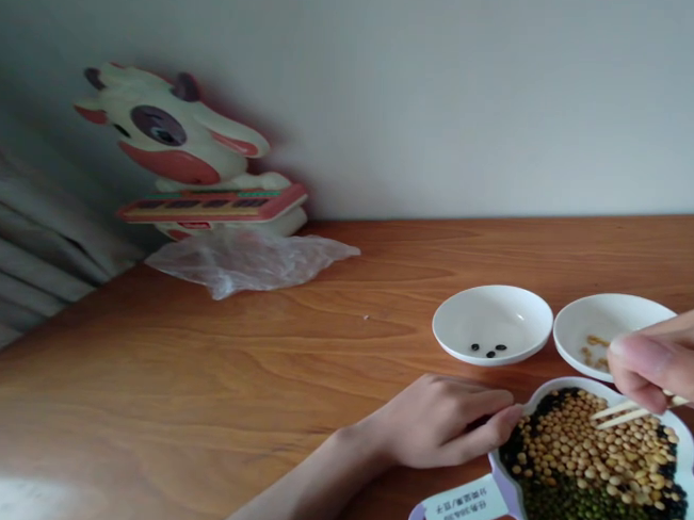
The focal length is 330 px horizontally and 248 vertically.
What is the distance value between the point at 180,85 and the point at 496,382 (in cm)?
59.7

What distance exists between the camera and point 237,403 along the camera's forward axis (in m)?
0.383

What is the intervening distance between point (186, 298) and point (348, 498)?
46.7 cm

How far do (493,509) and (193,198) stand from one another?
2.261 feet

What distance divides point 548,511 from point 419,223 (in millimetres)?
556

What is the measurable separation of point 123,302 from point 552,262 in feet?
2.148

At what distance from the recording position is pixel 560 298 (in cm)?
33.9

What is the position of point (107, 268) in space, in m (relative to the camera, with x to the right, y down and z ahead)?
(-0.358, 0.027, 0.737)

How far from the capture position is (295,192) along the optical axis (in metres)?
0.613

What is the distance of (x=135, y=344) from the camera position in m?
0.561

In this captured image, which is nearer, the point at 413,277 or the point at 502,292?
the point at 502,292

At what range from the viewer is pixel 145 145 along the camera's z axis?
629mm

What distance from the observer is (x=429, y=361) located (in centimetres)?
33.1

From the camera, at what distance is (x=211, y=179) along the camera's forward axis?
0.652 m

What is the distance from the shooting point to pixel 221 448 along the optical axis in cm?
34.1

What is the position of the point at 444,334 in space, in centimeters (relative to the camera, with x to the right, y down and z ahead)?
(9.5, 10.1, 32.8)

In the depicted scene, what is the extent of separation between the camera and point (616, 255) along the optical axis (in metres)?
0.354

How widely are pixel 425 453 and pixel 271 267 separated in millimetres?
421

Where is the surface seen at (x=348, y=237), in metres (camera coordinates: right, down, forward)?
(0.007, -0.053, 0.652)
